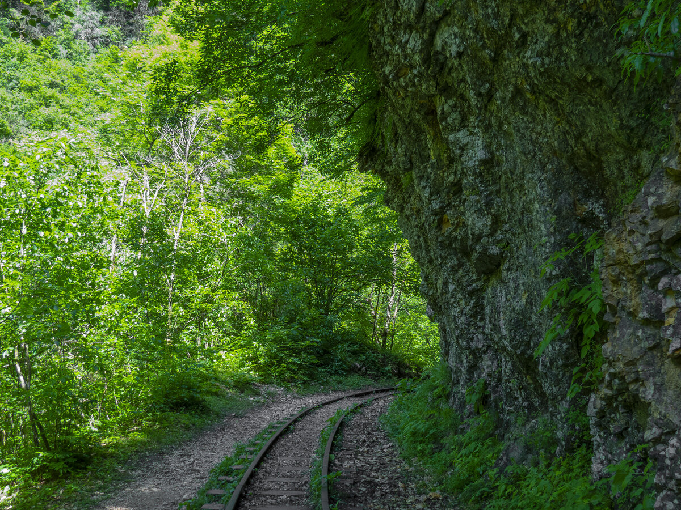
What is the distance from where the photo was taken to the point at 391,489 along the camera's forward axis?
616 cm

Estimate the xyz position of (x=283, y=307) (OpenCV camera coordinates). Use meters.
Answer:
(-2.57, 2.36, 18.69)

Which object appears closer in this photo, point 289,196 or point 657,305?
point 657,305

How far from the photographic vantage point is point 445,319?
8695 millimetres

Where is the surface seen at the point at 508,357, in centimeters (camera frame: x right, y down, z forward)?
(242, 148, 598)

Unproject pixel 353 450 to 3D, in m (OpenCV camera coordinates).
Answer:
(0.26, 3.77, 8.00)

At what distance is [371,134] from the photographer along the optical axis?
9.11 meters

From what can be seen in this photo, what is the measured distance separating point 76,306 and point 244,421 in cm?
614

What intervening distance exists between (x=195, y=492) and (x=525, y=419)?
5.15 m

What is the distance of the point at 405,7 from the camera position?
5.93m

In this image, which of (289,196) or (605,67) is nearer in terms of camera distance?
(605,67)

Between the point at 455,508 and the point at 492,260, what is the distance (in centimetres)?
343

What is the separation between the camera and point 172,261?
38.8 ft

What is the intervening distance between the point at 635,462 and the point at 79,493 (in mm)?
7332

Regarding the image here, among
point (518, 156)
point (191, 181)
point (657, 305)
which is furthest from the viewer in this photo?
point (191, 181)

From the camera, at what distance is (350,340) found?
21.1m

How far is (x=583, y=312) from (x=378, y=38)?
17.5 feet

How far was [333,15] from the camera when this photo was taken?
24.0ft

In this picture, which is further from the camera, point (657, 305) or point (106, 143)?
point (106, 143)

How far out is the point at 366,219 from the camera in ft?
58.9

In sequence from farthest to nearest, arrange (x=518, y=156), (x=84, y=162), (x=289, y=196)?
(x=289, y=196)
(x=84, y=162)
(x=518, y=156)

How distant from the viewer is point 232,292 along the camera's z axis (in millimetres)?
13820

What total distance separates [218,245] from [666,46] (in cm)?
1247
